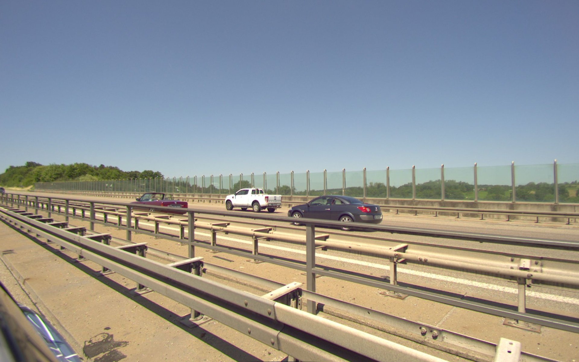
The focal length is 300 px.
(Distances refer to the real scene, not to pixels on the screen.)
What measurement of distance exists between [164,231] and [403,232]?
29.2 ft

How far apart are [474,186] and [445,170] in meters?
2.08

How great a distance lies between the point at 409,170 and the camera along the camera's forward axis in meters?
22.6

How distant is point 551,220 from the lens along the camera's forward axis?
17.2m

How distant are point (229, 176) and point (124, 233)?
92.3 ft

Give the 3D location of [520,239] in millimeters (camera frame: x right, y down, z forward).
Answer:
(8150, 1985, 10410)

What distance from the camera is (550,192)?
17405mm

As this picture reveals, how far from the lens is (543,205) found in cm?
1750

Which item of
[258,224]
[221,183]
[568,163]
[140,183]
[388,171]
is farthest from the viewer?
[140,183]

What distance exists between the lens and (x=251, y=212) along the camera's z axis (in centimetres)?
2297

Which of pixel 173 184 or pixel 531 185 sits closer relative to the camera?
pixel 531 185

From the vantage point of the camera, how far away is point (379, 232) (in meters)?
11.5

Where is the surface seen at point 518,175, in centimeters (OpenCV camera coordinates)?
(1422, -25, 1829)

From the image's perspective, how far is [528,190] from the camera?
1806 centimetres

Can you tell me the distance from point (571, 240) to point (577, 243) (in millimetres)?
513

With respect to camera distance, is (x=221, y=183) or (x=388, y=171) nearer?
(x=388, y=171)

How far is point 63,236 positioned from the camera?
5273mm

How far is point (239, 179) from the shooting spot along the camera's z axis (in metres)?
35.7

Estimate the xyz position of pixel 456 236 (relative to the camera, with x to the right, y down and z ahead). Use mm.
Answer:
(6266, 1989, 11005)

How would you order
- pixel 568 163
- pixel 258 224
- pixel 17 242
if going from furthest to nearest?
pixel 568 163 → pixel 258 224 → pixel 17 242

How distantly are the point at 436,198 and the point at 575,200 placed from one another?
7192 millimetres

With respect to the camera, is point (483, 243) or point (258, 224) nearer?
point (483, 243)

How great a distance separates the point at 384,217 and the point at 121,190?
60.4 m
